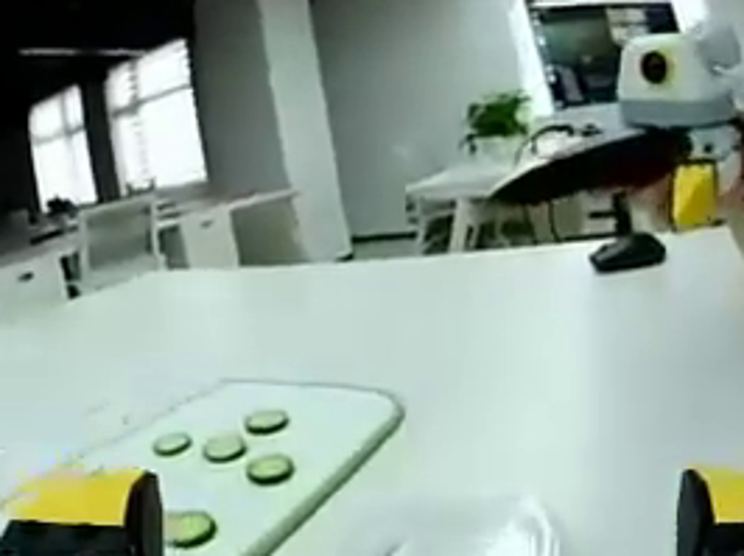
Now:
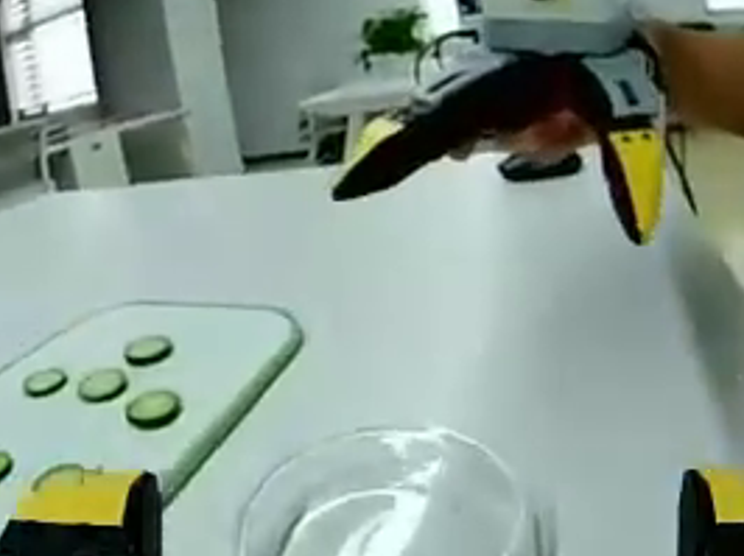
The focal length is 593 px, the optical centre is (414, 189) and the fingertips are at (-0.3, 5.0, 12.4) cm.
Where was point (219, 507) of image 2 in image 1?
[321, 552]
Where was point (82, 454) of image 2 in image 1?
[203, 504]
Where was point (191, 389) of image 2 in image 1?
[304, 455]
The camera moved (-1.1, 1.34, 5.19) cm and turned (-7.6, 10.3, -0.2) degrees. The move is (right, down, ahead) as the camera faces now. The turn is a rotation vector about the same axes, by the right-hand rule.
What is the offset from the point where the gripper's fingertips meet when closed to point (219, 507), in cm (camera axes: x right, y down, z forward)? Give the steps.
In image 1: (321, 552)
Lens distortion: too large to triangulate
Depth ~ 21.2 cm
Right of the camera ~ -8.1 cm
Down from the camera ~ 13.2 cm
From the fingertips = (right, down, depth) - fingertips = (-8.1, 13.2, 21.2) - (-0.3, 5.0, 12.4) = (-7.8, 8.2, 8.8) cm
Would the fingertips close on that exact spot? no
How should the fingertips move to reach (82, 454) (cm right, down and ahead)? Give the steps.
In image 1: (203, 504)
Lens distortion: too large to triangulate
Depth ~ 23.8 cm
Right of the camera ~ -16.4 cm
Down from the camera ~ 13.1 cm
From the fingertips = (right, down, depth) - fingertips = (-16.4, 13.1, 23.8) - (-0.3, 5.0, 12.4) = (-16.1, 8.1, 11.4) cm
Would the fingertips close on that exact spot? no
